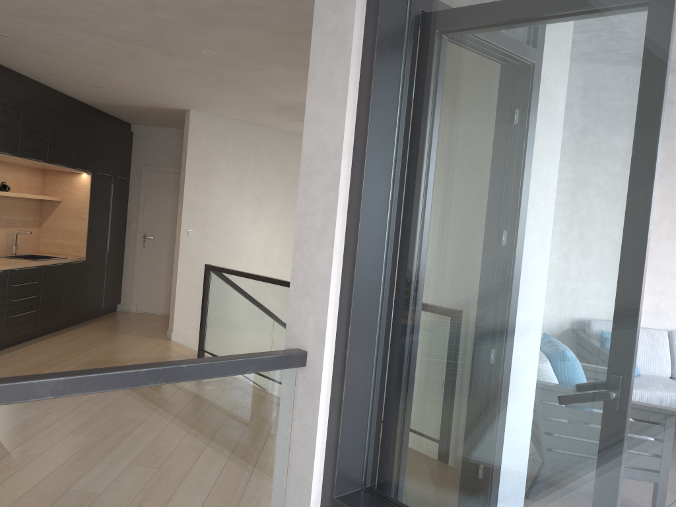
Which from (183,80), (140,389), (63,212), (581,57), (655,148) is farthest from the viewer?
(63,212)

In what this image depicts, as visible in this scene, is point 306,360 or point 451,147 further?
point 306,360

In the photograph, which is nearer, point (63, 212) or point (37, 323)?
point (37, 323)

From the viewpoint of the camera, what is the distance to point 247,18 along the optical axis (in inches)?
138

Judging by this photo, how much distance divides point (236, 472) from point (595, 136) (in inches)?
54.1

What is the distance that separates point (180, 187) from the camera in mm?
6870

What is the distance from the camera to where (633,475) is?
132 cm

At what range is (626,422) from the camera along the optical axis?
134 centimetres

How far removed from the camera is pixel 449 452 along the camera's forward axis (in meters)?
1.68

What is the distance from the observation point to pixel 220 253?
7.22 meters

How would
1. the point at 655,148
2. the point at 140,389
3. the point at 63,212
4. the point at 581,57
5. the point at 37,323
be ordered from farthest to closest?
the point at 63,212 → the point at 37,323 → the point at 140,389 → the point at 581,57 → the point at 655,148

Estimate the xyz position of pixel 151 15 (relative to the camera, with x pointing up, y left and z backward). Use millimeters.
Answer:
(1466, 1149, -3606)

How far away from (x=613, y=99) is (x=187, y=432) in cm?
141

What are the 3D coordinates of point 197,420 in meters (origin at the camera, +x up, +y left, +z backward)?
(-0.48, 0.40, -1.66)

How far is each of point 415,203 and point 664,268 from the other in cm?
73

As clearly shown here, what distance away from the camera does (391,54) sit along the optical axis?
6.00 feet

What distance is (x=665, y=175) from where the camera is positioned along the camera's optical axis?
1.29 meters

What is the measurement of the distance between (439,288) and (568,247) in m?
0.41

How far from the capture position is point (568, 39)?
1.47 meters

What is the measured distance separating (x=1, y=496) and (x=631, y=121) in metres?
1.68

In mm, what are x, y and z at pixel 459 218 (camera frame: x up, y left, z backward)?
(102, -349, -1688)

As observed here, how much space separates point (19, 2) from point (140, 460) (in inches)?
128

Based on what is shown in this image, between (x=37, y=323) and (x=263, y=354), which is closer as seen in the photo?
(x=263, y=354)
